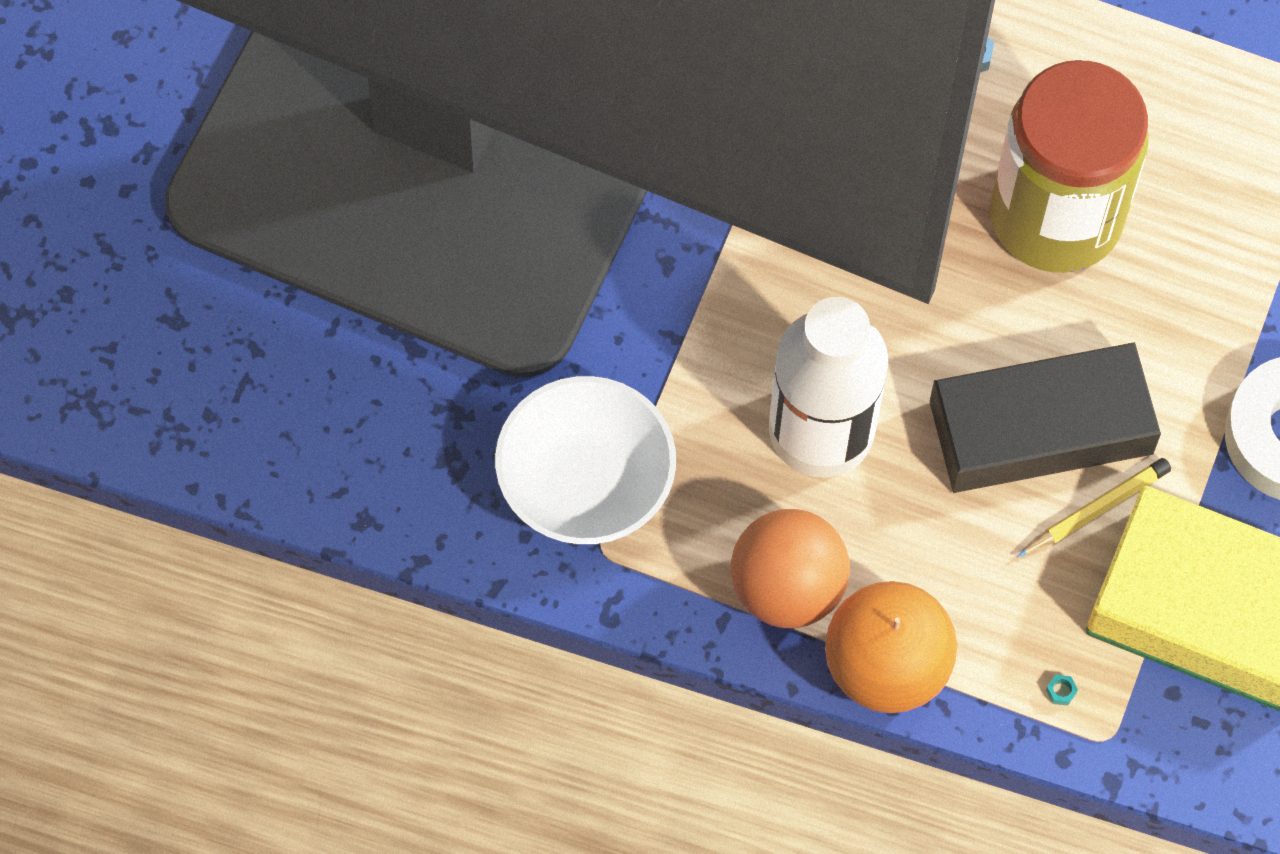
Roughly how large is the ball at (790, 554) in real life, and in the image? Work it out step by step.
Physical size ≈ 5.6 cm
Endpoints: (790, 509), (790, 627)
Size in the image = 627 − 509 = 118 px
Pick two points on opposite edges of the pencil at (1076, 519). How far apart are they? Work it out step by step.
Physical size ≈ 8.9 cm
Endpoints: (1016, 556), (1168, 463)
Size in the image = √((1168 − 1016)² + (556 − 463)²) = 178 px
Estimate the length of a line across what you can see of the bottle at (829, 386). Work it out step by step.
Physical size ≈ 5.1 cm
Endpoints: (774, 377), (881, 395)
Size in the image = √((881 − 774)² + (395 − 377)²) = 109 px
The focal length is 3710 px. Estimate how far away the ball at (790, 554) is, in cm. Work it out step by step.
Depth = focal length × physical size / size in the image = 3710 × 5.6 / 118 = 176.1 cm
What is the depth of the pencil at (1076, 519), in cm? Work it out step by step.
Depth = focal length × physical size / size in the image = 3710 × 8.9 / 178 = 185.5 cm
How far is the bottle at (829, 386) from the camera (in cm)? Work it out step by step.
Depth = focal length × physical size / size in the image = 3710 × 5.1 / 109 = 173.6 cm
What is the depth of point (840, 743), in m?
2.68
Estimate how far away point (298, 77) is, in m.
1.88
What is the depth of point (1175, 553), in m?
1.76
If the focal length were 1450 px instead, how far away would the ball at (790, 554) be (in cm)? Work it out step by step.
Depth = focal length × physical size / size in the image = 1450 × 5.6 / 118 = 68.8 cm
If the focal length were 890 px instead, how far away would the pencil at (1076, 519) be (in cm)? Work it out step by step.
Depth = focal length × physical size / size in the image = 890 × 8.9 / 178 = 44.5 cm
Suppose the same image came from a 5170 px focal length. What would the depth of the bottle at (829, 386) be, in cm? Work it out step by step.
Depth = focal length × physical size / size in the image = 5170 × 5.1 / 109 = 241.9 cm
